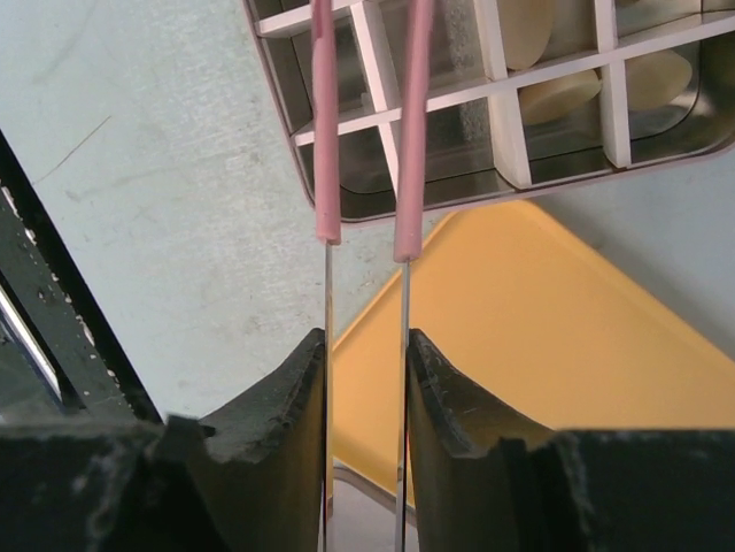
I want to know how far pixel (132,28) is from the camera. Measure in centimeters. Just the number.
25.4
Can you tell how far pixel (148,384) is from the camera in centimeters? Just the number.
36.6
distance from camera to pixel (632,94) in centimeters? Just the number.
22.0
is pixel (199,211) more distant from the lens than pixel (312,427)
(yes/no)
Yes
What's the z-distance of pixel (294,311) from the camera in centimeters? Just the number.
31.8
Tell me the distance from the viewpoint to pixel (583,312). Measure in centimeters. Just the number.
28.6
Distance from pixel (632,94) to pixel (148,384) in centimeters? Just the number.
35.6
